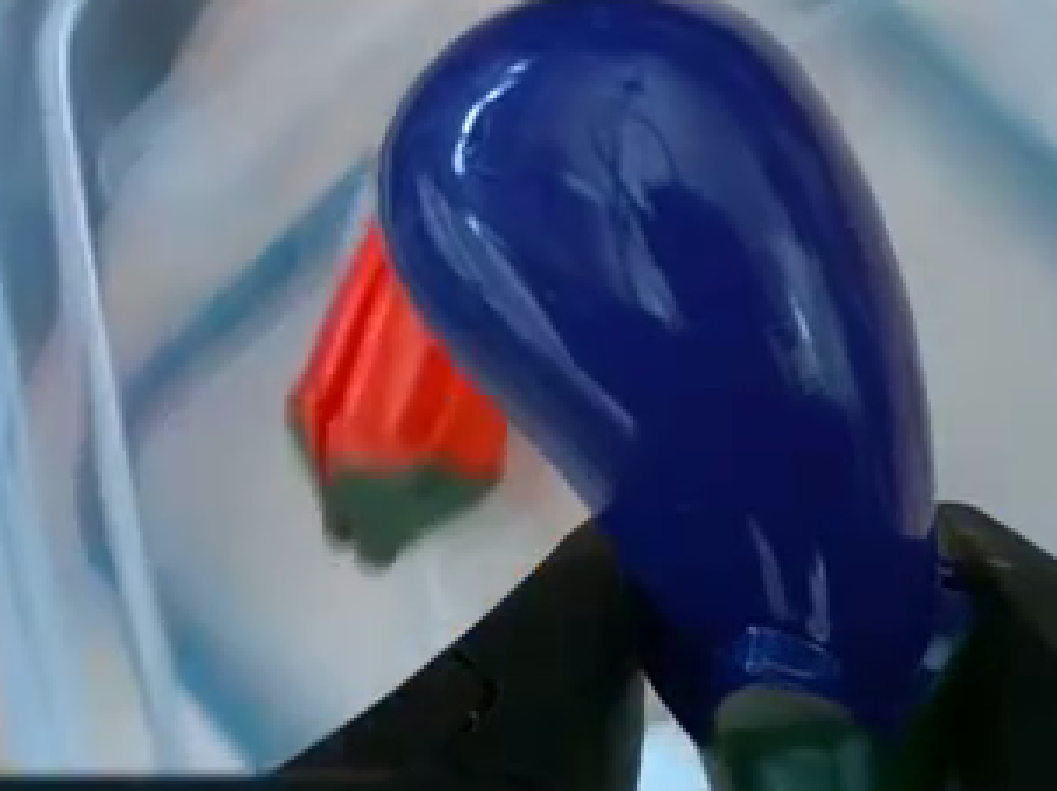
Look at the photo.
If columns are counted from the image's right edge, is the red pepper at x=400, y=425's column number minus the glossy purple toy eggplant's negative or positive?
Options: positive | negative
Answer:
positive
Would a depth camera at this viewpoint give the glossy purple toy eggplant a greater depth reading than the red pepper at x=400, y=425?
Options: yes | no
Answer:
no
From the camera's spot, on which side of the glossy purple toy eggplant should I tell someone to look for the red pepper at x=400, y=425, right or left?
Options: left | right
Answer:
left
Would the glossy purple toy eggplant take up less of the picture if it were relocated to the red pepper at x=400, y=425's position?
Options: no | yes
Answer:
yes
